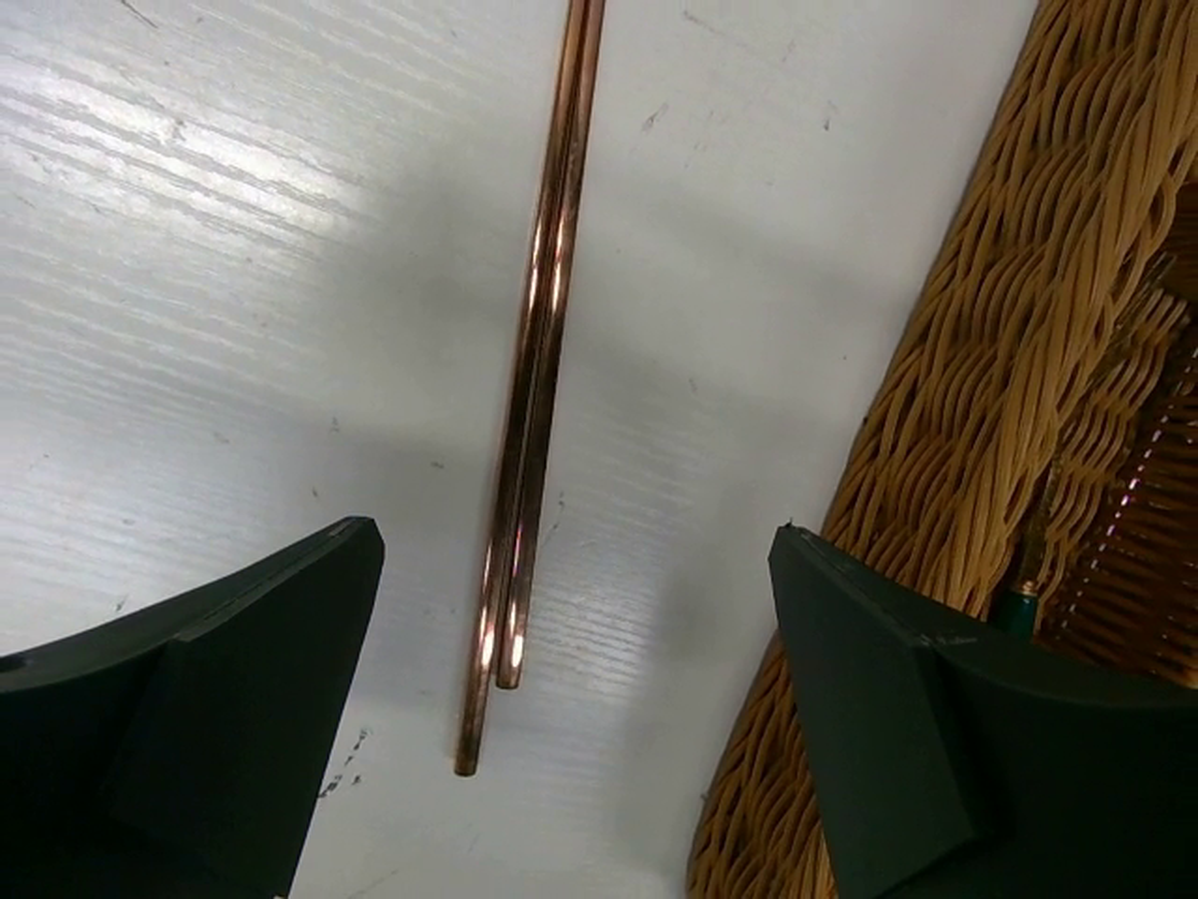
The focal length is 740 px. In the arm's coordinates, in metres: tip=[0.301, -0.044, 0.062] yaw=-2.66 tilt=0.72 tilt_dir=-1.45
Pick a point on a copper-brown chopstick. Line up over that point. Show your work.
Copper-brown chopstick: pixel (500, 538)
Where the gripper would land: (520, 479)
Offset right in the image: about -0.006 m
Offset up in the image: about -0.016 m
Image right, in the arm's axes = (cos(yaw), sin(yaw)) = (cos(-2.66), sin(-2.66)) = (-0.886, -0.463)
Image up, in the arm's axes = (-sin(yaw), cos(yaw)) = (0.463, -0.886)
Move = offset right * image right + offset up * image up = -0.006 * (-0.886, -0.463) + (-0.016) * (0.463, -0.886) = (-0.002, 0.017) m
Target = tip + move = (0.301, -0.044) + (-0.002, 0.017) = (0.299, -0.027) m
Distance to move = sqrt((-0.002)^2 + 0.017^2) = 0.017 m
Lined up before moving (within 0.02 m)? 0.017 < 0.02, so yes
